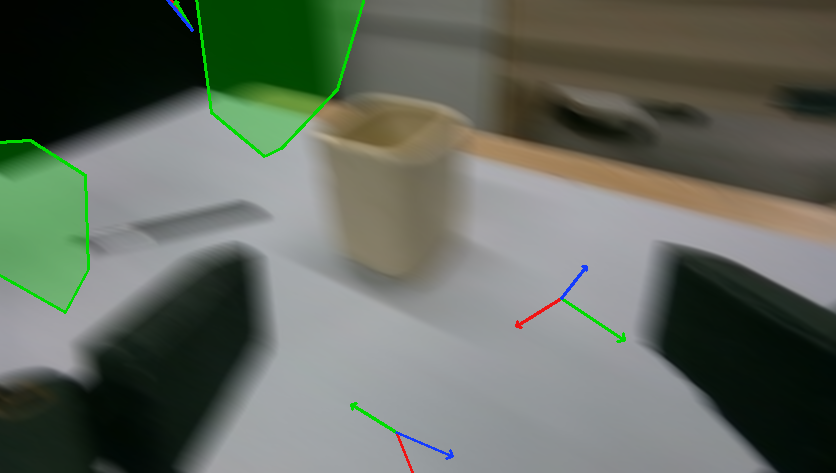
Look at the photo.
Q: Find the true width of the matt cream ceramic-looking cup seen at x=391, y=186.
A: 9.4 centimeters.
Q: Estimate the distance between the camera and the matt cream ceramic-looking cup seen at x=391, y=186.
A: 25.7 centimeters.
